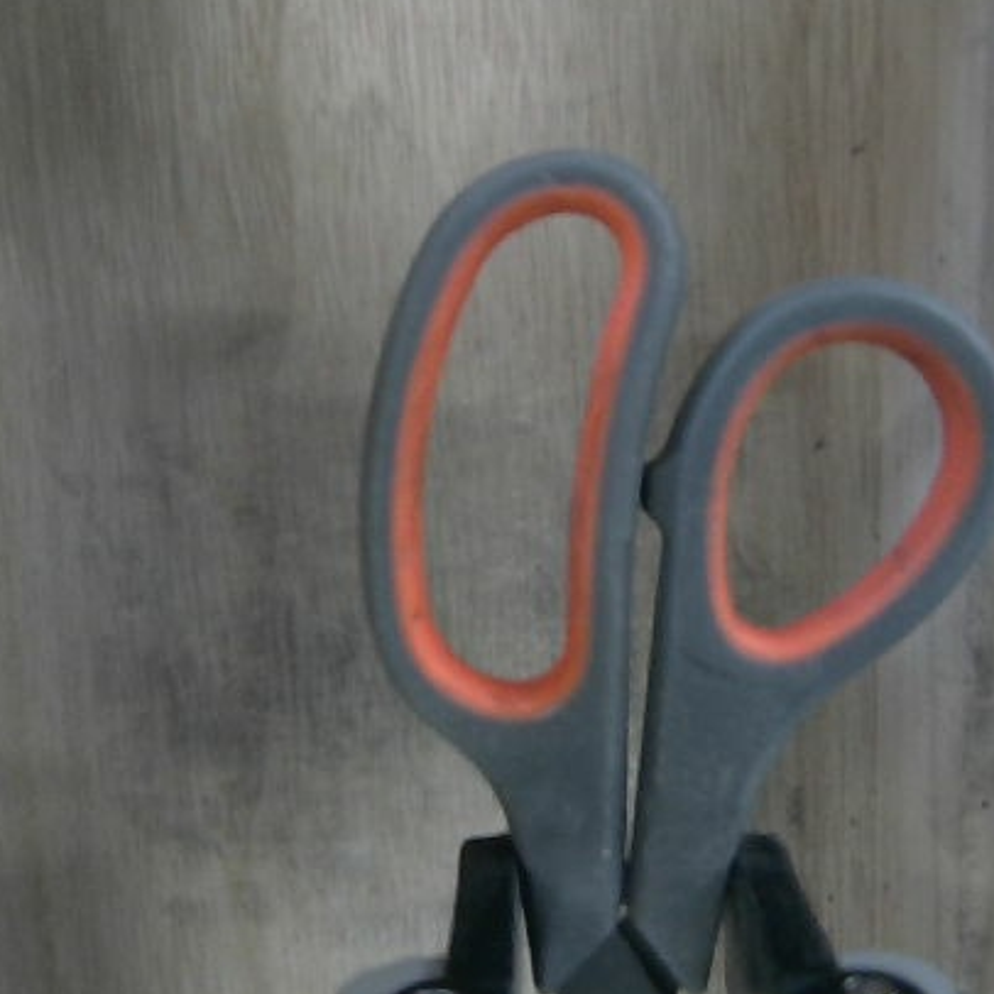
the scissors near (679, 571) relative offset (hand frame) (millimetres; count right and up and forward as positive): +5, +52, -21
